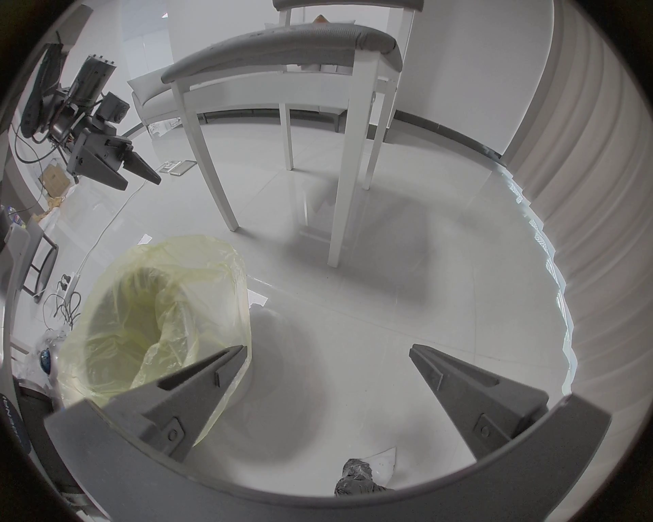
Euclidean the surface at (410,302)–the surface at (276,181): 63 centimeters
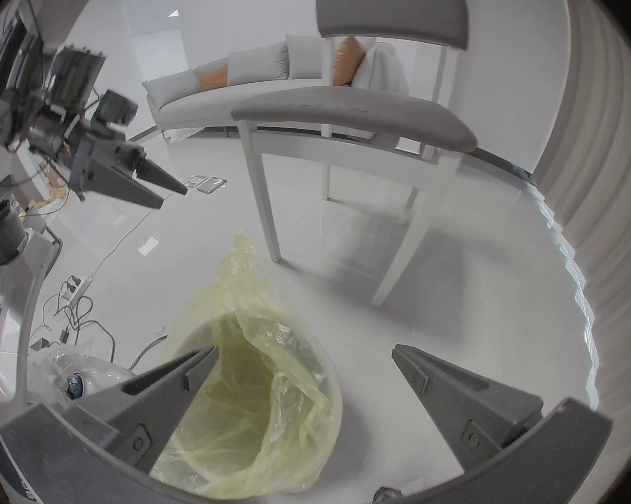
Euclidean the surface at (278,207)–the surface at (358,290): 48 centimeters
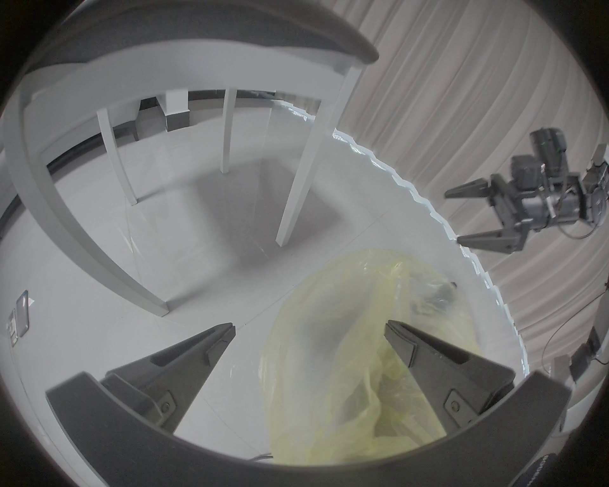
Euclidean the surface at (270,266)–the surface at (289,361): 22 centimeters
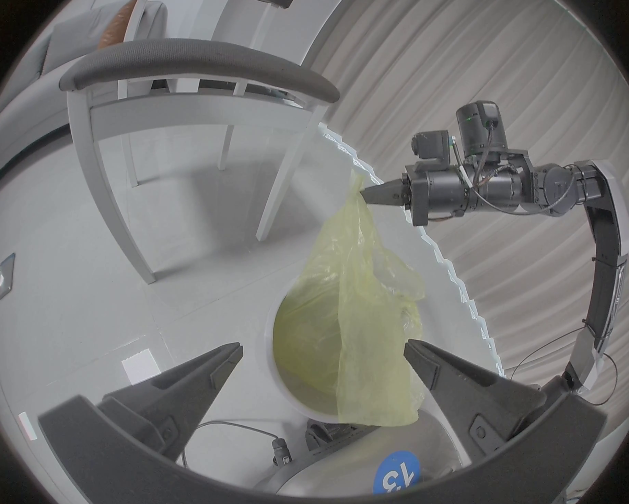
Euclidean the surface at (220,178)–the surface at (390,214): 100 centimeters
